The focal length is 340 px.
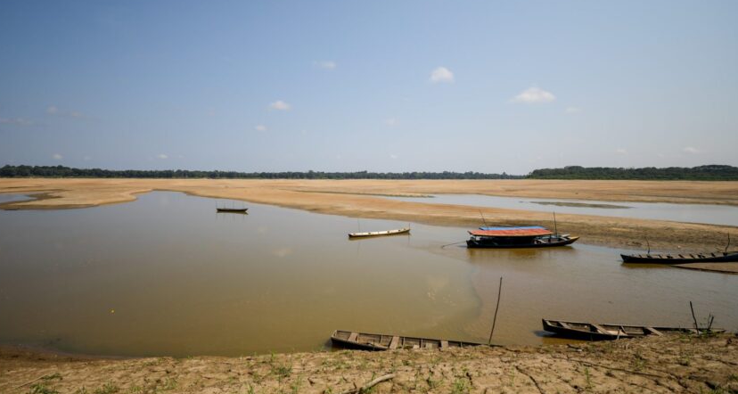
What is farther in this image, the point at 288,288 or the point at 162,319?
the point at 288,288

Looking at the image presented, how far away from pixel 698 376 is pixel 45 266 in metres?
25.2

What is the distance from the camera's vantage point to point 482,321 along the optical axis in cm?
1237

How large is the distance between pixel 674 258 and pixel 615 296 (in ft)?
28.0

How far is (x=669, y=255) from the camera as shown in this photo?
2086 centimetres

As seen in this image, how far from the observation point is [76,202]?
143 feet

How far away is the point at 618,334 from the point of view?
10257 mm

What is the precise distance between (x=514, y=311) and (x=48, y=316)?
17.0m

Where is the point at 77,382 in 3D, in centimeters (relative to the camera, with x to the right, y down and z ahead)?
(-640, 409, 731)

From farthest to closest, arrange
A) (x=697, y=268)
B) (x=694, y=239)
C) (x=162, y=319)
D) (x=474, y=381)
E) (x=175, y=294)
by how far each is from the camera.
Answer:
(x=694, y=239), (x=697, y=268), (x=175, y=294), (x=162, y=319), (x=474, y=381)

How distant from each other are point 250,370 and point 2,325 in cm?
978

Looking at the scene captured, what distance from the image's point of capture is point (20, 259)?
18131mm

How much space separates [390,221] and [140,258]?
21980 millimetres

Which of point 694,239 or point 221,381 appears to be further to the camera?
point 694,239

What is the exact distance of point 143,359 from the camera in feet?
29.0

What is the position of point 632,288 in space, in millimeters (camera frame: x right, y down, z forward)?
(12238, 4279, 16326)

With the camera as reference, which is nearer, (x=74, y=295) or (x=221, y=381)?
(x=221, y=381)

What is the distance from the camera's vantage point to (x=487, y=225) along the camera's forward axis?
31640 millimetres

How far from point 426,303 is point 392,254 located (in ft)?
26.1

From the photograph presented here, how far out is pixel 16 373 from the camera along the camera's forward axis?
791 centimetres

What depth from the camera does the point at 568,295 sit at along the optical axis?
15.3 meters

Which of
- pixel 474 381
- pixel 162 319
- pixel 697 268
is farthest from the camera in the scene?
pixel 697 268

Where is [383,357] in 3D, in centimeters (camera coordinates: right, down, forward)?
(36, 408, 865)
